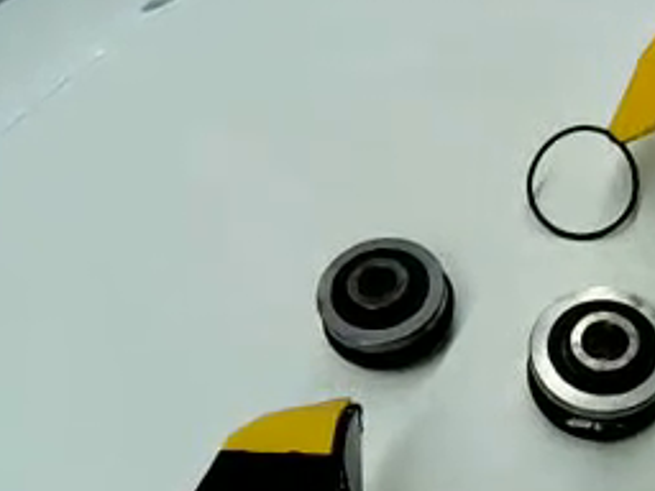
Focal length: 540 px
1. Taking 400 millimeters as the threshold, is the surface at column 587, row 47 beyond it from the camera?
no
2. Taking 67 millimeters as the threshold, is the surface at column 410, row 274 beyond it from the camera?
yes
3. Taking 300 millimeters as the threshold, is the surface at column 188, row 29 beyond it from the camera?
yes
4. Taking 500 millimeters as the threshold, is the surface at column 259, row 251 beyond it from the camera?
no
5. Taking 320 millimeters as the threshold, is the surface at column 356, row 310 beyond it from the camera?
no
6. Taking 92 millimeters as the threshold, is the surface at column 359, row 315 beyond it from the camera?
yes
